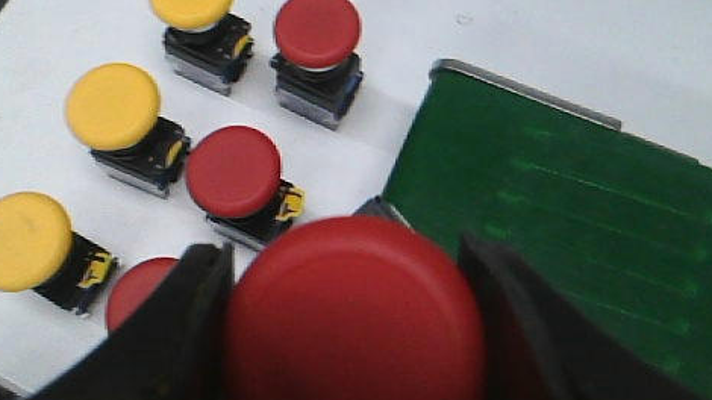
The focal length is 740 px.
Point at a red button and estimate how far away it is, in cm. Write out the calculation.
Pixel: (353, 334)
Opposite edges: (226, 362), (484, 362)
Size in pixels = 484 - 226 = 258 px
True size: about 3.5 cm
Depth = focal length * true size / size in pixels = 740 * 3.5 / 258 = 10.0 cm
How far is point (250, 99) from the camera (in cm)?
38.5
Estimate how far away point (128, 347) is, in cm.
8.4
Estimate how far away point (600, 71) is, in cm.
39.2
